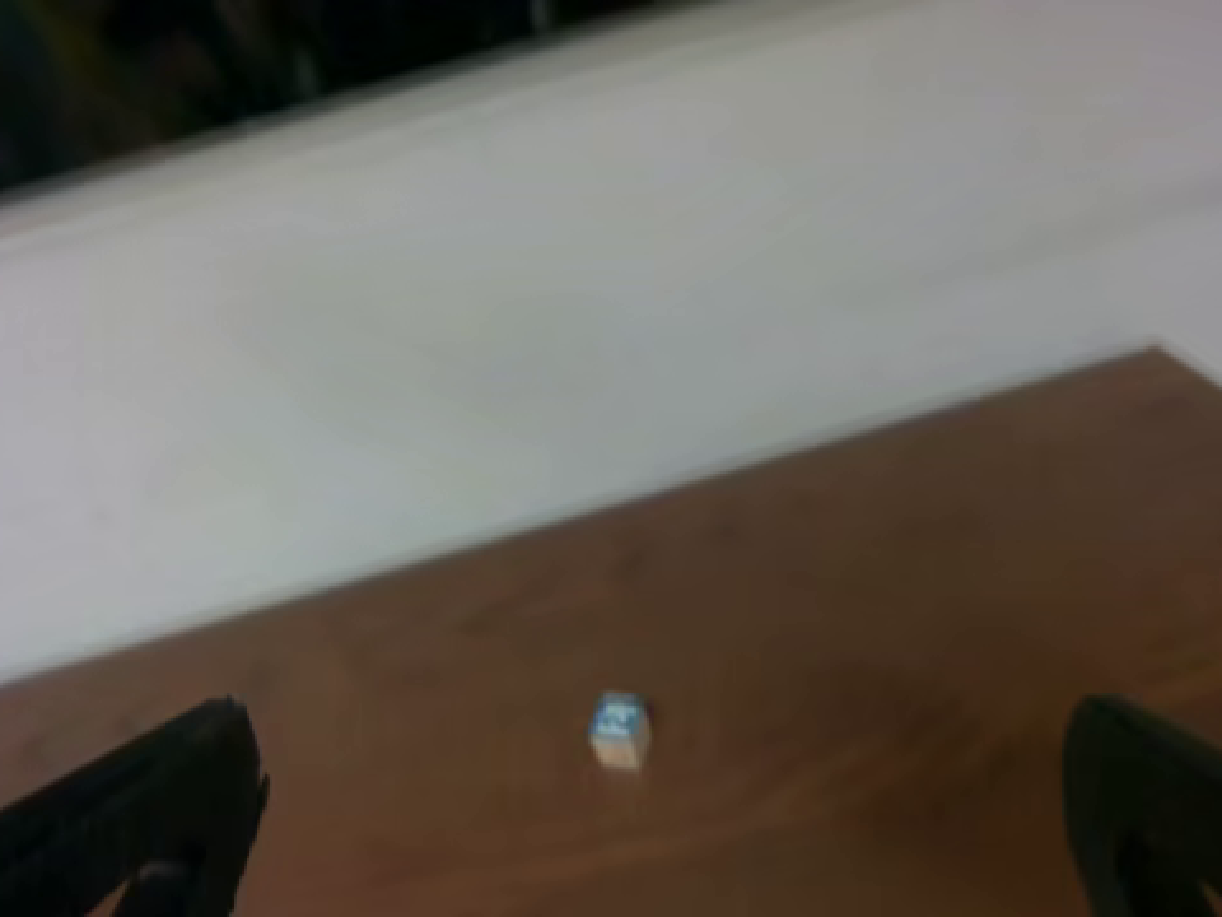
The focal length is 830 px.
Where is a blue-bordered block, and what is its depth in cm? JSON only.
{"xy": [617, 734], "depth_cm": 53.9}
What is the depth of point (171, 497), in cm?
73.6
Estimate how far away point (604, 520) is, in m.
0.772
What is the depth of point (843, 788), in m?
0.507
